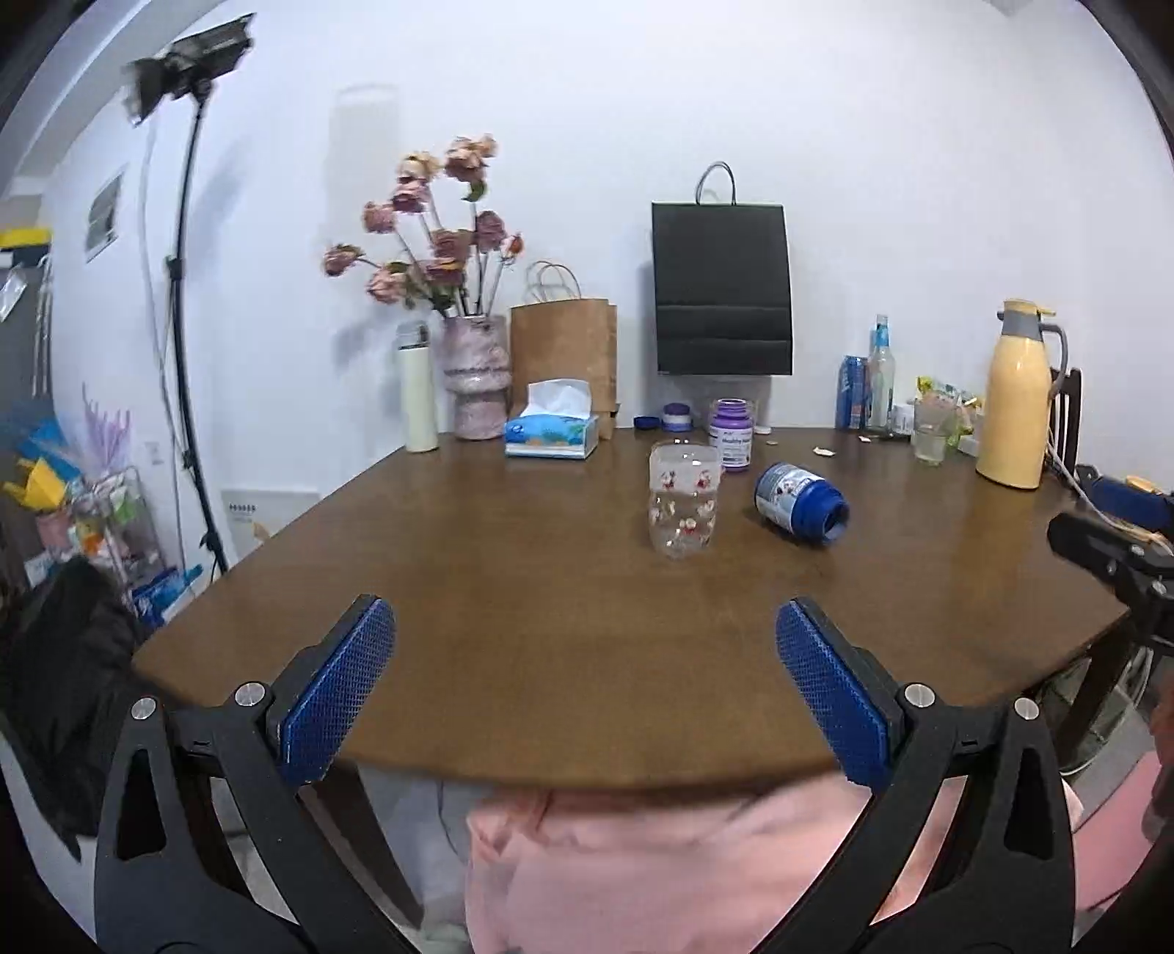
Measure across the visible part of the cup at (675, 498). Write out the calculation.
True size ≈ 5.8 cm
Edges: (650, 498), (716, 500)
Apparent size = √((716 − 650)² + (500 − 498)²) = 66 px
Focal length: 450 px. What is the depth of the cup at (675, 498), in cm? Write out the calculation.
Depth = focal length × true size ÷ apparent size = 450 × 5.8 ÷ 66 = 39.5 cm
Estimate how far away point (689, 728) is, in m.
0.210
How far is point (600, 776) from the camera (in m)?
0.183
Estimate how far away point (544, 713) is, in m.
0.226
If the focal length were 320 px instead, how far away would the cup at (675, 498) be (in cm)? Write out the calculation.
Depth = focal length × true size ÷ apparent size = 320 × 5.8 ÷ 66 = 28.1 cm
